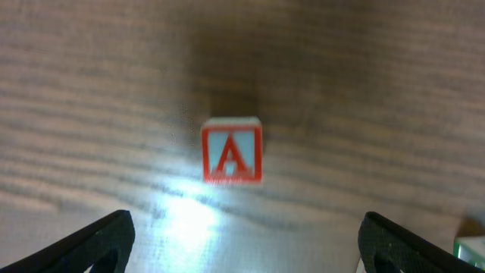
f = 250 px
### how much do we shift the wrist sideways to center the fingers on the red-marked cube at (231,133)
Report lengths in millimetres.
5mm left

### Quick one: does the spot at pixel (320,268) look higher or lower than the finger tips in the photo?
lower

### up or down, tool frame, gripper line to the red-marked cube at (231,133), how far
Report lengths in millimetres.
21mm up

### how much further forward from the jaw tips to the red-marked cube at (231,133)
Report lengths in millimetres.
around 37mm

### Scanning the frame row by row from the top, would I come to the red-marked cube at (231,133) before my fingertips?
yes

